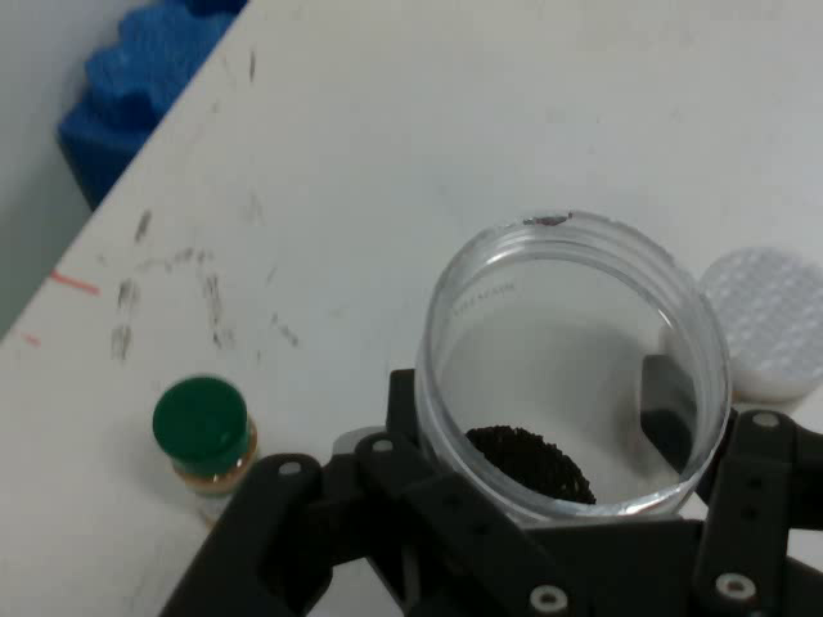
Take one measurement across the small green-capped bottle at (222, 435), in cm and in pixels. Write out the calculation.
True size ≈ 3.4 cm
Opposite edges: (173, 466), (250, 419)
Size in the image = √((250 - 173)² + (466 - 419)²) = 90 px
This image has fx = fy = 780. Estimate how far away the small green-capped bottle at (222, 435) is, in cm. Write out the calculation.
Depth = focal length × true size / size in the image = 780 × 3.4 / 90 = 29.5 cm
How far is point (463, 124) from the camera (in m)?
0.535
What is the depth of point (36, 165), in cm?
64.0
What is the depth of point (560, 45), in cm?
57.9
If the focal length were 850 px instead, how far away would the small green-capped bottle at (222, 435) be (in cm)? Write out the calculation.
Depth = focal length × true size / size in the image = 850 × 3.4 / 90 = 32.1 cm
